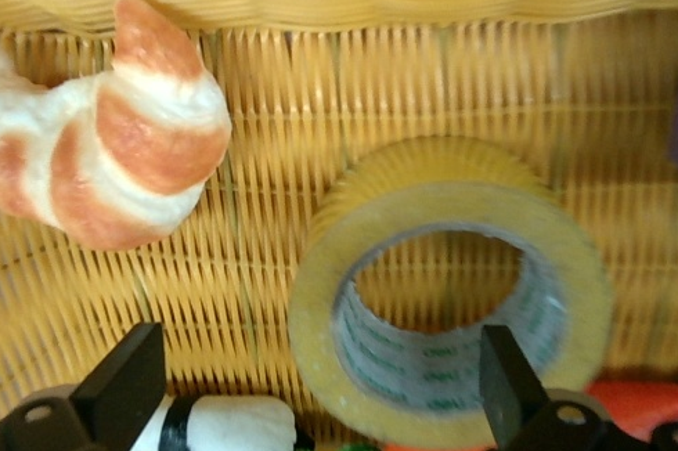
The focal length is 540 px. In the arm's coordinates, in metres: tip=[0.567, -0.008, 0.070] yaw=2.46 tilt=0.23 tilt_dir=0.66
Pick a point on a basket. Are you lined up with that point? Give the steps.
Basket: pixel (519, 20)
Where the gripper would land: (329, 309)
Error right in the picture ≈ 0.069 m
Error up in the picture ≈ 0.094 m
Picture right, in the arm's axes = (cos(yaw), sin(yaw)) = (cos(2.46), sin(2.46)) = (-0.777, 0.630)
Picture up, in the arm's axes = (-sin(yaw), cos(yaw)) = (-0.630, -0.777)
Move = error right × picture right + error up × picture up = 0.069 × (-0.777, 0.630) + 0.094 × (-0.630, -0.777) = (-0.113, -0.030) m
Goal = tip + move = (0.567, -0.008) + (-0.113, -0.030) = (0.454, -0.038) m
Distance to move = √((-0.113)² + (-0.030)²) = 0.117 m
Lined up (within 0.02 m)? 0.117 ≥ 0.02, so no
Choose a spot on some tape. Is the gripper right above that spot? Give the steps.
Tape: pixel (401, 386)
Where the gripper would land: (329, 309)
Error right in the picture ≈ 0.025 m
Error up in the picture ≈ -0.044 m
Picture right, in the arm's axes = (cos(yaw), sin(yaw)) = (cos(2.46), sin(2.46)) = (-0.777, 0.630)
Picture up, in the arm's axes = (-sin(yaw), cos(yaw)) = (-0.630, -0.777)
Move = error right × picture right + error up × picture up = 0.025 × (-0.777, 0.630) + (-0.044) × (-0.630, -0.777) = (0.008, 0.050) m
Goal = tip + move = (0.567, -0.008) + (0.008, 0.050) = (0.575, 0.042) m
Distance to move = √(0.008² + 0.050²) = 0.051 m
Lined up (within 0.02 m)? 0.051 ≥ 0.02, so no
